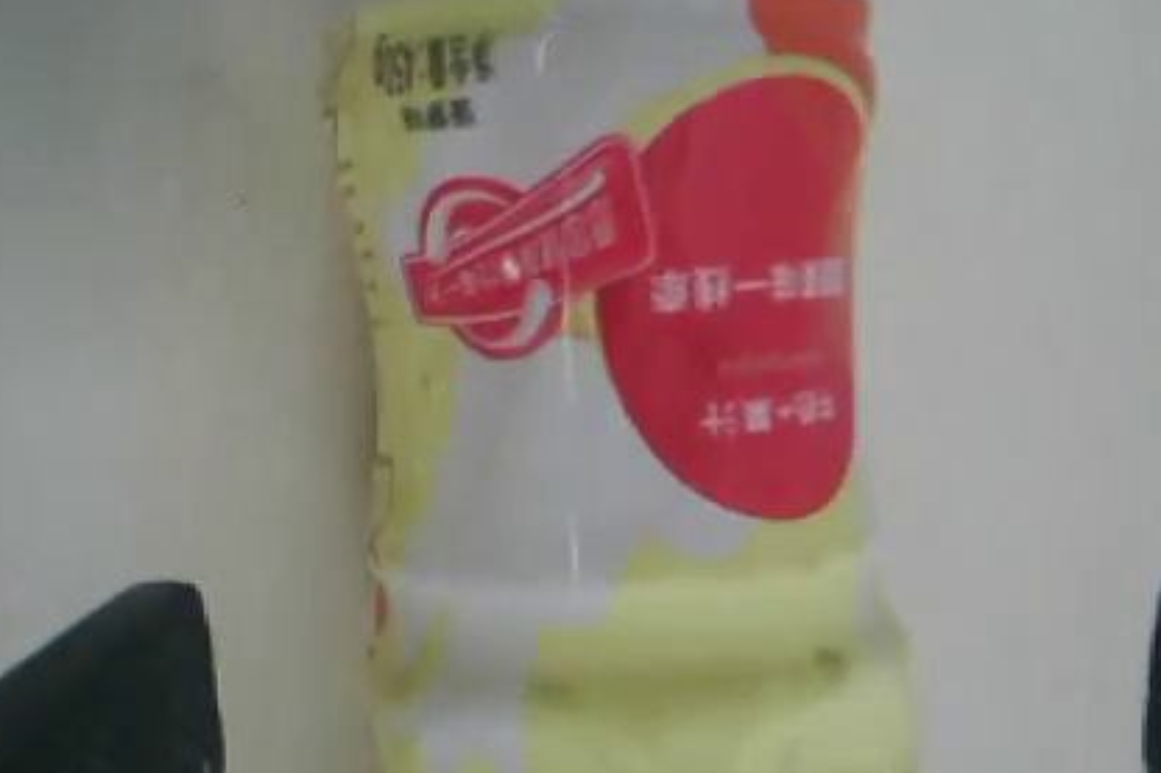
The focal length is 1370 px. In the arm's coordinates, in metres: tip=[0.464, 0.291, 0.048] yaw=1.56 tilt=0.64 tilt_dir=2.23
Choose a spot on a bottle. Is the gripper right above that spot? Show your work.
Bottle: at (629, 514)
Where the gripper would land: (595, 640)
Offset right in the picture: about 0.004 m
Offset up in the picture: about 0.012 m
Picture right, in the arm's axes = (cos(yaw), sin(yaw)) = (cos(1.56), sin(1.56)) = (0.011, 1.000)
Picture up, in the arm's axes = (-sin(yaw), cos(yaw)) = (-1.000, 0.011)
Move = offset right * picture right + offset up * picture up = 0.004 * (0.011, 1.000) + 0.012 * (-1.000, 0.011) = (-0.012, 0.004) m
New position = tip + move = (0.464, 0.291) + (-0.012, 0.004) = (0.452, 0.295) m
Distance to move = sqrt((-0.012)^2 + 0.004^2) = 0.013 m
Lined up (within 0.02 m)? 0.013 < 0.02, so yes
